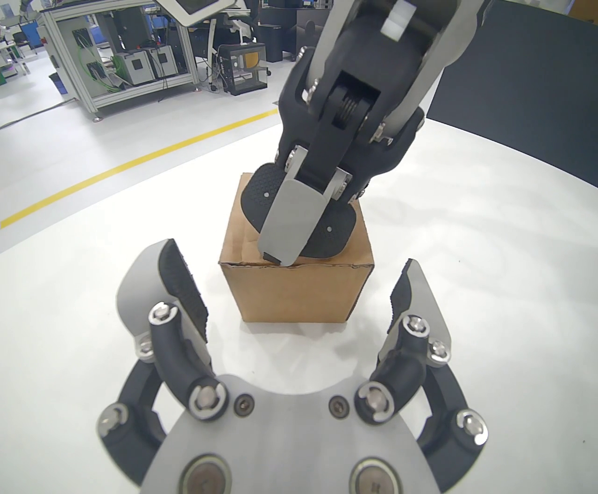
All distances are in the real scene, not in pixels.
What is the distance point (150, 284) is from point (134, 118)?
2.838 m

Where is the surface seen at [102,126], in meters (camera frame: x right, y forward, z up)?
(-1.833, 2.028, 1.194)

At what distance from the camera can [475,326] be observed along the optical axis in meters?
0.171

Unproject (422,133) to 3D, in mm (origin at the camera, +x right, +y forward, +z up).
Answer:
(234, 389, 210)

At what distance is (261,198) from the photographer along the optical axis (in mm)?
116

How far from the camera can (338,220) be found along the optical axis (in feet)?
0.378

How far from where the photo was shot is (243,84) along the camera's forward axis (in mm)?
2510

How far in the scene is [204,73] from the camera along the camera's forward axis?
106.15 inches

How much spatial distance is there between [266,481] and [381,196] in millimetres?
287

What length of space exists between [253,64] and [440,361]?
10.743 ft

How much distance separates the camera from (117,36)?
7.005 ft

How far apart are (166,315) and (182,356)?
0.057 ft

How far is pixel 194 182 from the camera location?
0.302 meters

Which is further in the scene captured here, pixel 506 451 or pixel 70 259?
pixel 70 259

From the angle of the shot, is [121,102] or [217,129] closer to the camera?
[217,129]

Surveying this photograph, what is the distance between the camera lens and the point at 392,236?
236mm

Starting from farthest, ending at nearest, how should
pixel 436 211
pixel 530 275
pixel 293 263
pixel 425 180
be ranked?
1. pixel 425 180
2. pixel 436 211
3. pixel 530 275
4. pixel 293 263
